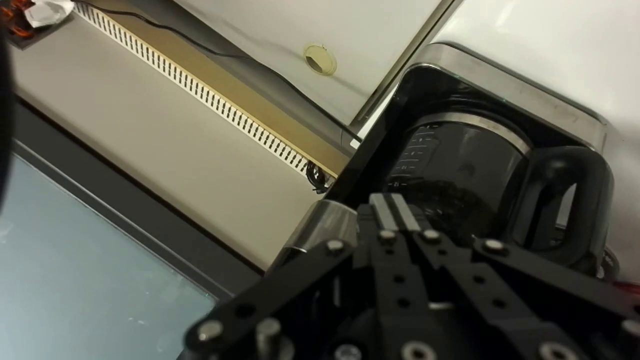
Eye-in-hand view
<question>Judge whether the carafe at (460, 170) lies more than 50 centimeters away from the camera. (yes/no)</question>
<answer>No.</answer>
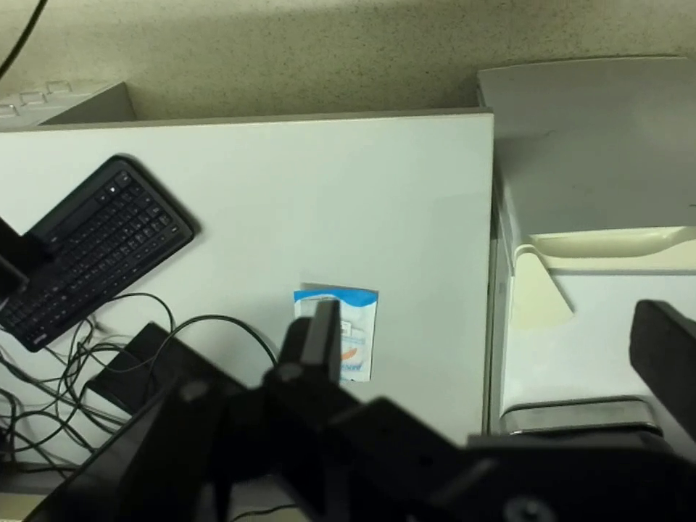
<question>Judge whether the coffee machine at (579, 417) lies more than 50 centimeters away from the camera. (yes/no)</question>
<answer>Yes.</answer>
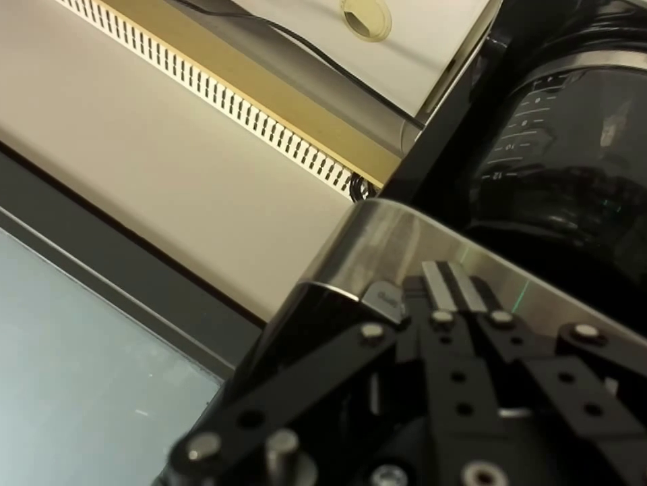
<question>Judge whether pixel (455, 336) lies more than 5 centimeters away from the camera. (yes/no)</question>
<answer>Yes.</answer>
